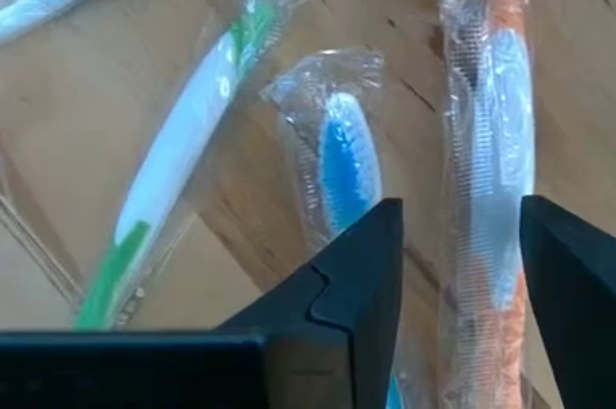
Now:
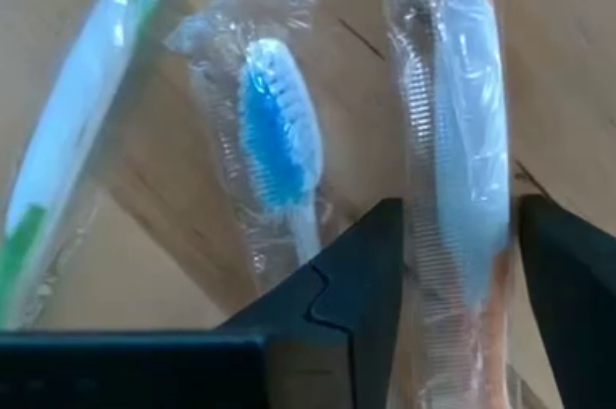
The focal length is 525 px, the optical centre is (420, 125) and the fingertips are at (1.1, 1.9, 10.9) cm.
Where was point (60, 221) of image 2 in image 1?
[158, 236]
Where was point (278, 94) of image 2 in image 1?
[351, 141]
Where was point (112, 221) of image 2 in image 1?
[199, 238]
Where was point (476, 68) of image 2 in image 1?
[511, 106]
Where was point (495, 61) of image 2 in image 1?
[527, 105]
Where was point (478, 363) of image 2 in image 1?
[498, 370]
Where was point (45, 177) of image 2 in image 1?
[150, 199]
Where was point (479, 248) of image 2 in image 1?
[504, 268]
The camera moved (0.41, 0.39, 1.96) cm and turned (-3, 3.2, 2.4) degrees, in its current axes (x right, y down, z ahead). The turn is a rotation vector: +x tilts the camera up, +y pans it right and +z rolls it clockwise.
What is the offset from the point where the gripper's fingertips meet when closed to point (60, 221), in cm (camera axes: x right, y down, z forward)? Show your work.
In image 1: (158, 236)
Lens distortion: small
Without the rotation = (158, 236) rotated by (3, -3.2, -2.4) degrees = (128, 222)
Parallax in x = 128 - 60 = 68 px
Pixels from centre = 128 - 420 = -292 px
Depth = (focal length * move right - pixels from centre * move ahead) / parallax = (525 * 0.41 - (-292) * 1.96) / 68 = (215.25 - (-572.32)) / 68 = 787.57 / 68 = 11.6 cm
Right of the camera = (x - centre x) * depth / focal length = (60 - 420) * 11.6 / 525 = -8.0 cm
Down from the camera = (y - centre y) * depth / focal length = (221 - 125) * 11.6 / 525 = 2.1 cm
Offset = (right, down, depth) - fingertips = (-8.0, 2.1, 11.6) - (1.1, 1.9, 10.9) = (-9.1, 0.2, 0.7) cm
Is that point where the fingertips would close? no
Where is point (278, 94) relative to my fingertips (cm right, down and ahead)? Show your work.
In image 1: (351, 141)
Lens distortion: small
Without the rotation = (351, 141) rotated by (3, -3.2, -2.4) degrees = (321, 117)
Parallax in x = 321 - 278 = 43 px
Pixels from centre = 321 - 420 = -99 px
Depth = (focal length * move right - pixels from centre * move ahead) / parallax = (525 * 0.41 - (-99) * 1.96) / 43 = (215.25 - (-194.04)) / 43 = 409.29 / 43 = 9.5 cm
Right of the camera = (x - centre x) * depth / focal length = (278 - 420) * 9.5 / 525 = -2.6 cm
Down from the camera = (y - centre y) * depth / focal length = (94 - 125) * 9.5 / 525 = -0.6 cm
Offset = (right, down, depth) - fingertips = (-2.6, -0.6, 9.5) - (1.1, 1.9, 10.9) = (-3.7, -2.5, -1.4) cm
Is that point where the fingertips would close? no
